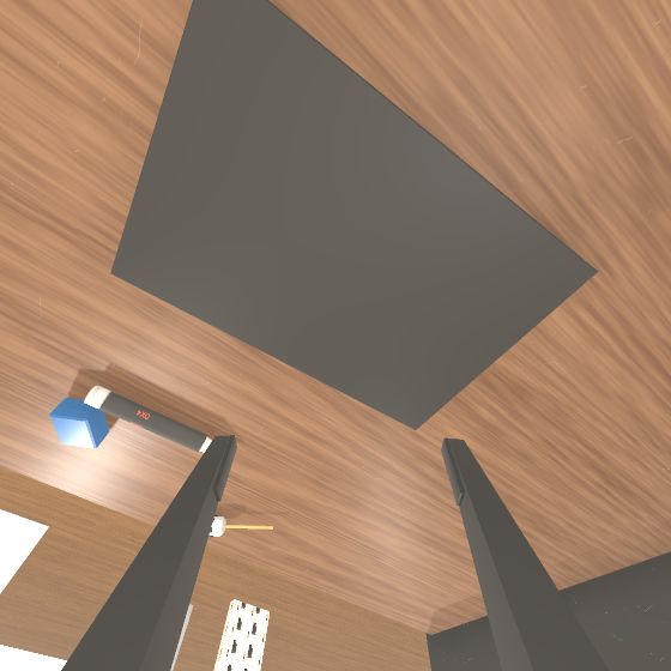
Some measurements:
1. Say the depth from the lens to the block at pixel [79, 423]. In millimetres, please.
296 mm
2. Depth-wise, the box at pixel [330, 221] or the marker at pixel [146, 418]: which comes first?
the box
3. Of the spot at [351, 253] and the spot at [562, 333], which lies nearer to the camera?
the spot at [351, 253]
